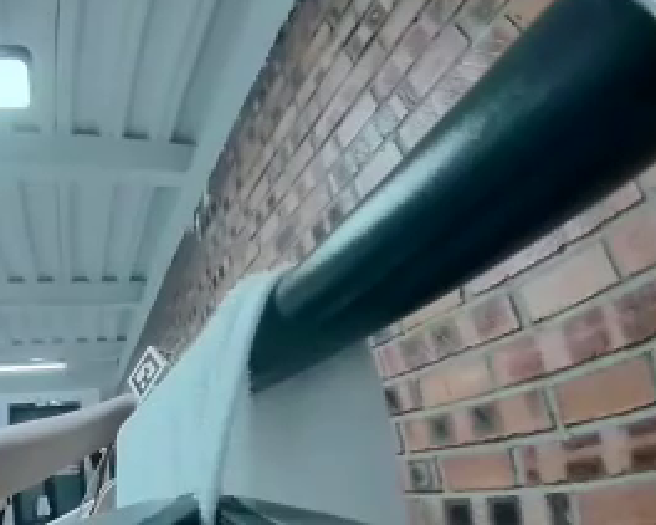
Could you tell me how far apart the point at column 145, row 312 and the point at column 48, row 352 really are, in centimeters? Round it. About 193cm.
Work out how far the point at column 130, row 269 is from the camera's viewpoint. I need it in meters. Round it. Around 2.55m.
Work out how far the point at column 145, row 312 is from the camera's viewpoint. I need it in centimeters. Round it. Close to 235cm.
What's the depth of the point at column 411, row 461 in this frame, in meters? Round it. It's 0.57m away.
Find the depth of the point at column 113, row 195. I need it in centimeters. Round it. Depth: 184cm.
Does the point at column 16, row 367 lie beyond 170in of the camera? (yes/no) No
